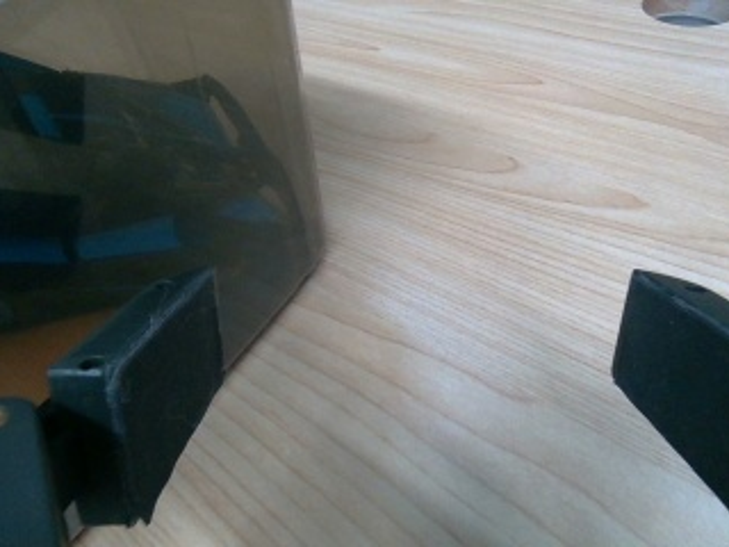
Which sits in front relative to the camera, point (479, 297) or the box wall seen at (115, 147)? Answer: The box wall seen at (115, 147)
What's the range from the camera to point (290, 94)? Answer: About 0.139m
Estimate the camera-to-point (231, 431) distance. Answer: About 0.152m
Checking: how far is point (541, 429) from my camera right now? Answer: About 0.139m
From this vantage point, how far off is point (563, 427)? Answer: About 0.138m
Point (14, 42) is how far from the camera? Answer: About 0.074m
